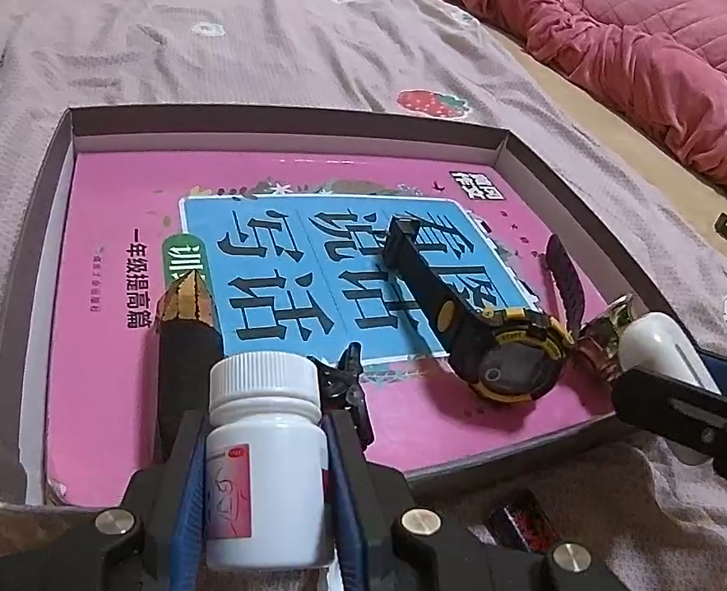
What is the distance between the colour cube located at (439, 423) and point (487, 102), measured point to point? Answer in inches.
not in this picture
Compare the depth of point (669, 409) and the black-and-yellow watch; which is closer to the camera?
point (669, 409)
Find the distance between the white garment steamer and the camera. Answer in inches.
white garment steamer not visible
Estimate how far the shallow box located at (275, 122) lies from point (528, 222) in the physical scene. Answer in inches.
6.8
Q: distance between point (263, 345) and point (574, 411)? Answer in inches.
5.5
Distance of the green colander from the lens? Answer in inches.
green colander not found
What's the camera depth reading for the pink book located at (94, 313)? Answer in inches.
6.9
For this image, is the camera closer to the white pill bottle or not, when compared with point (66, 454)? Write 1 for yes and 0 for no.
1
